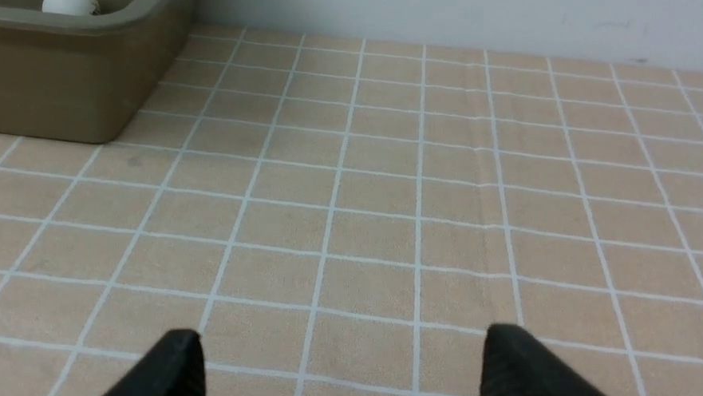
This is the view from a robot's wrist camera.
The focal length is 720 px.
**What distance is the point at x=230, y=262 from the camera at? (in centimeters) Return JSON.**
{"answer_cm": 35.7}

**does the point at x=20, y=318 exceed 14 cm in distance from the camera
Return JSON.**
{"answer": true}

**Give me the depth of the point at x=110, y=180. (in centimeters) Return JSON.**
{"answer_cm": 40.2}

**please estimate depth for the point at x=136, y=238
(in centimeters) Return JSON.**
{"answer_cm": 36.5}

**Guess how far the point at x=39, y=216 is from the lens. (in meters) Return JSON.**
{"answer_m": 0.371}

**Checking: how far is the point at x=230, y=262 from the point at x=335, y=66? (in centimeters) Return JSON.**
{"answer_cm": 22.8}

